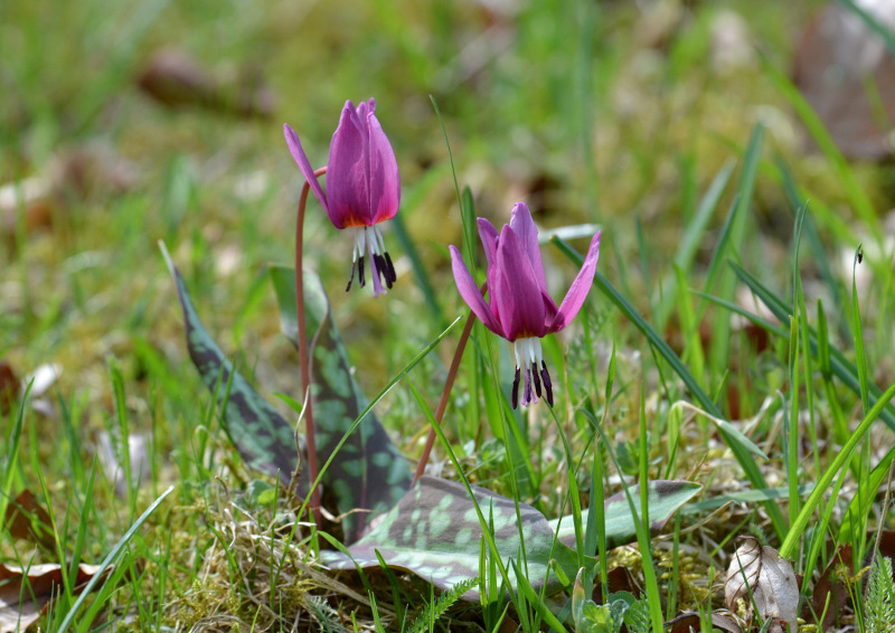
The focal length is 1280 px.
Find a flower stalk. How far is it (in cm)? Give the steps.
Position in the image: (302, 348)
Endpoints: (316, 170), (316, 522)
Size in pixels = 522 - 170 = 352 px
Actual size: about 10.3 cm
Depth = focal length * actual size / size in pixels = 1280 * 10.3 / 352 = 37.5 cm
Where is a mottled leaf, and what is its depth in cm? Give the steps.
Position in the image: (338, 412)
Endpoints: (291, 268), (376, 510)
Size in pixels = sqrt((376 - 291)^2 + (510 - 268)^2) = 256 px
Actual size: about 7.8 cm
Depth = focal length * actual size / size in pixels = 1280 * 7.8 / 256 = 39.0 cm
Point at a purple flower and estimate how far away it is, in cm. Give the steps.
Position in the image: (523, 296)
Endpoints: (514, 207), (549, 404)
Size in pixels = sqrt((549 - 514)^2 + (404 - 207)^2) = 200 px
Actual size: about 5.2 cm
Depth = focal length * actual size / size in pixels = 1280 * 5.2 / 200 = 33.3 cm
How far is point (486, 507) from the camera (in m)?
0.35
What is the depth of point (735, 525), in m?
0.40
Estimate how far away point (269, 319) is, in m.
0.58
